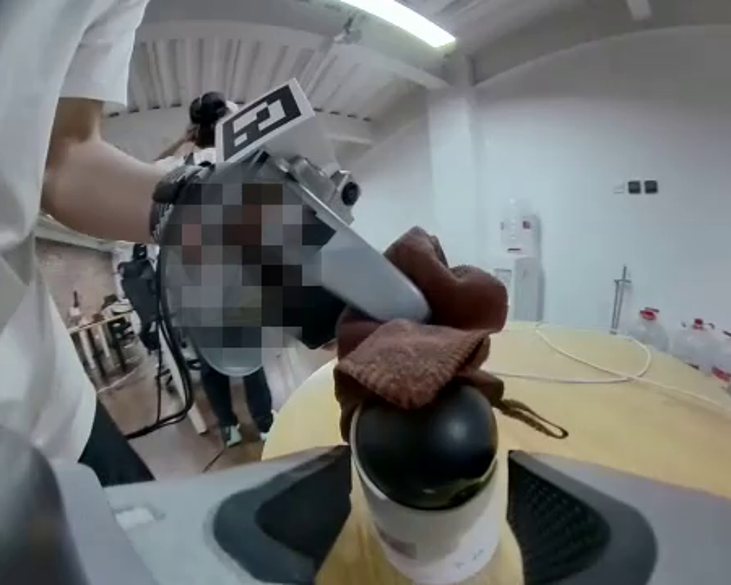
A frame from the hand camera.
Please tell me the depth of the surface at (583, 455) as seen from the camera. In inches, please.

4.6

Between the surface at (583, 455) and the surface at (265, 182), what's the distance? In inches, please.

11.6

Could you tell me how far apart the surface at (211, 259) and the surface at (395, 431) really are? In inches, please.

5.7

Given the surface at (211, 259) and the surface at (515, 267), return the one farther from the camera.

surface at (515, 267)

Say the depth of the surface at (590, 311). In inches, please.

52.8

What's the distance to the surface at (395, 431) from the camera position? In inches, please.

3.0

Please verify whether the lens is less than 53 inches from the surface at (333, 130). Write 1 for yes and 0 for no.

0

